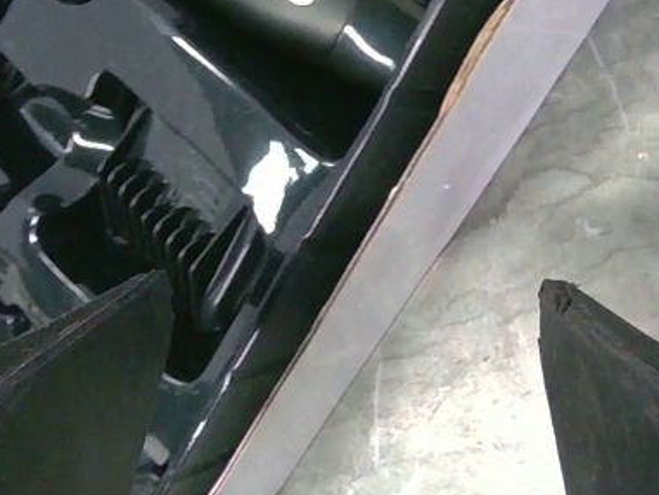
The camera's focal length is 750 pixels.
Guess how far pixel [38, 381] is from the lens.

0.099 m

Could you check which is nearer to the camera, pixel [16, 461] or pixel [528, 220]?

pixel [16, 461]

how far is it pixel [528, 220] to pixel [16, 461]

0.124 m

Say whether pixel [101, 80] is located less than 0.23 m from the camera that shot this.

yes

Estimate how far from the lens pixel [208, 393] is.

0.169 m

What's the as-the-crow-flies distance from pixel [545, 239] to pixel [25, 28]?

0.136 m

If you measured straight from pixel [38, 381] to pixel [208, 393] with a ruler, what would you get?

0.072 m

